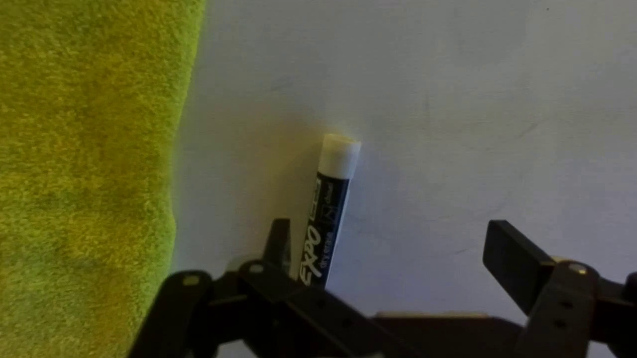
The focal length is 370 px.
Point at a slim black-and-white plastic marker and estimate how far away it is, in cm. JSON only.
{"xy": [328, 214], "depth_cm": 17.6}
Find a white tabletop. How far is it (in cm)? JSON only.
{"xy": [423, 174], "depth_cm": 19.1}
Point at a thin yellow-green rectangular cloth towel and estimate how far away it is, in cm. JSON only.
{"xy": [89, 174], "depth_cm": 16.7}
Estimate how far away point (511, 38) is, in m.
0.173
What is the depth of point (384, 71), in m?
0.172
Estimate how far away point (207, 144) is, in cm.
17.6
